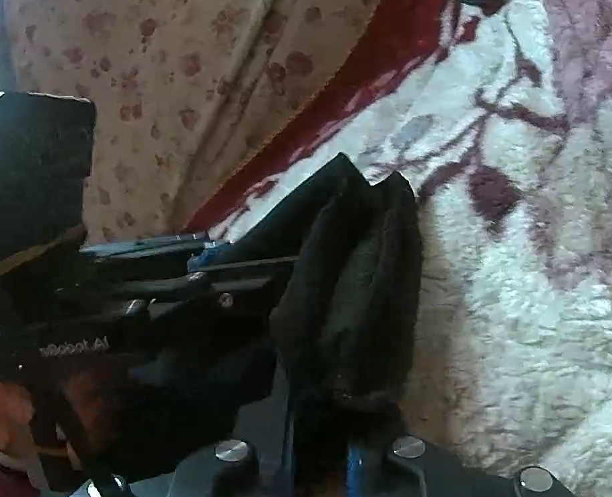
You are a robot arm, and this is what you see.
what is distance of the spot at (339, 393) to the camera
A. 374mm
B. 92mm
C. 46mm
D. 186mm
B
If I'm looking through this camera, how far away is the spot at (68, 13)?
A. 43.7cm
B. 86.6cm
A
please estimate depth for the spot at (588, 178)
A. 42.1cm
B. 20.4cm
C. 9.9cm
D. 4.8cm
C
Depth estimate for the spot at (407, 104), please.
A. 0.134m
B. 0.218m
B
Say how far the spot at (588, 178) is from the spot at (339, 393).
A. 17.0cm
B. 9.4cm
B
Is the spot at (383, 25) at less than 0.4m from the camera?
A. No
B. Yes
B
